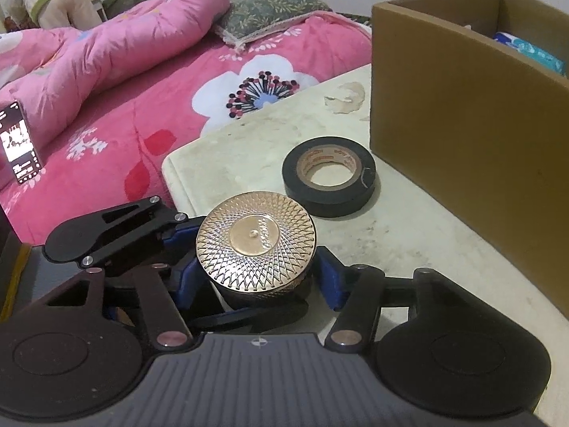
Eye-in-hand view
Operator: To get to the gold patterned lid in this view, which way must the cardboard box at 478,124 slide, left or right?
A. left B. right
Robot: A.
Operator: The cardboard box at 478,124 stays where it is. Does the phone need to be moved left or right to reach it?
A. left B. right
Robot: B.
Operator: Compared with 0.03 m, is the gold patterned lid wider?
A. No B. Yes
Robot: B.
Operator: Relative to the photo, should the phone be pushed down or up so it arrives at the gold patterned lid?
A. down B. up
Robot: A.
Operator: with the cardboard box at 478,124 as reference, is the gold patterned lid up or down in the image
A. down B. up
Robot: A.
